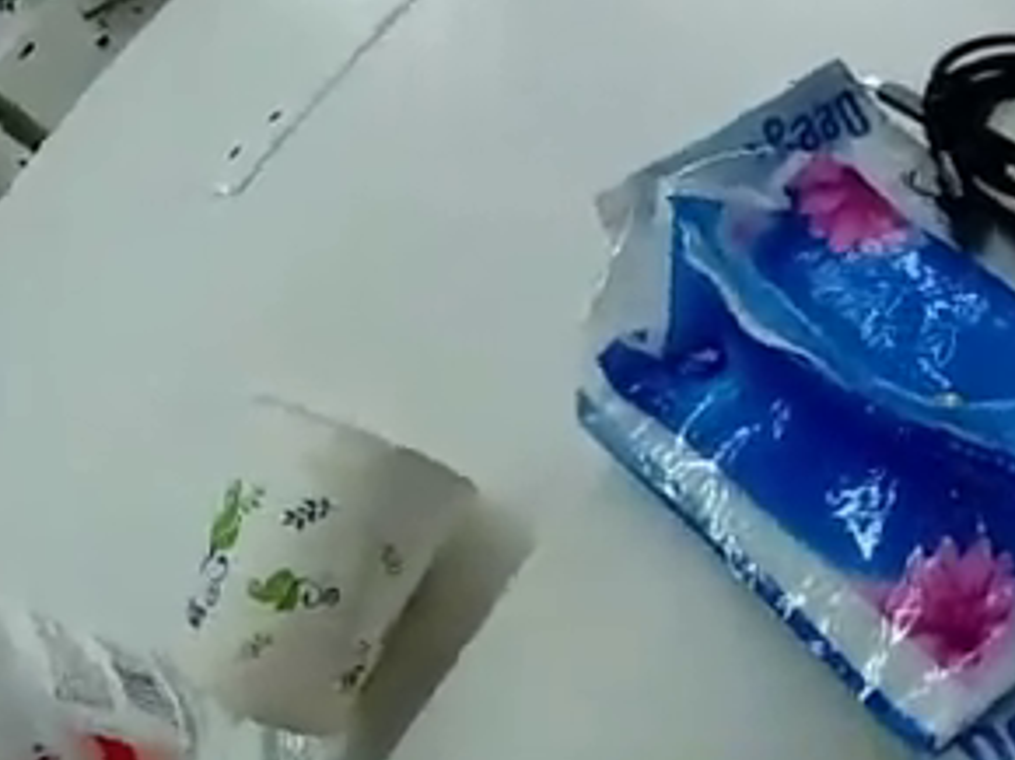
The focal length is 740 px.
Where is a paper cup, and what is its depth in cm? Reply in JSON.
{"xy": [320, 565], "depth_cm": 17.7}
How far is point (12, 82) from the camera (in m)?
2.37
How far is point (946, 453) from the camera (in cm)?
12.5
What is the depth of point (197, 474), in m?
0.31
